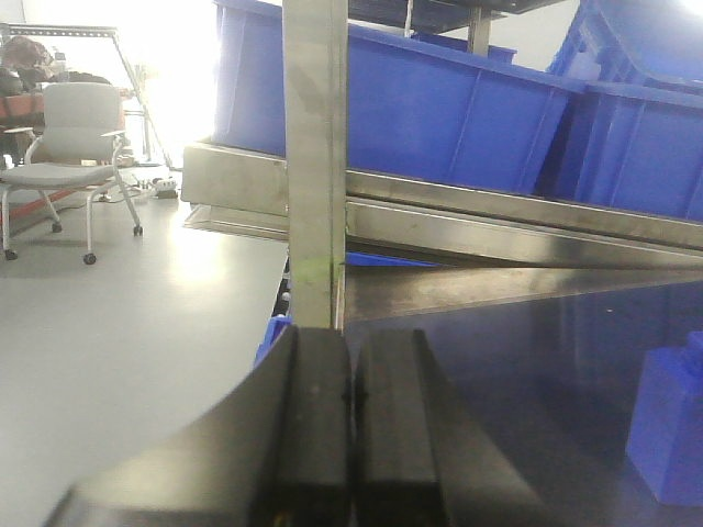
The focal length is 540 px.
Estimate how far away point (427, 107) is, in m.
0.68
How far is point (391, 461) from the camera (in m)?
0.08
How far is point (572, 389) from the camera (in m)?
0.38
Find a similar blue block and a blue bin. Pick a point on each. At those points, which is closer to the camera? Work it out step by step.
Similar blue block: pixel (665, 444), depth ≈ 28.0 cm
Blue bin: pixel (633, 153), depth ≈ 66.0 cm
Compare the depths: 28.0 < 66.0
Closer: similar blue block
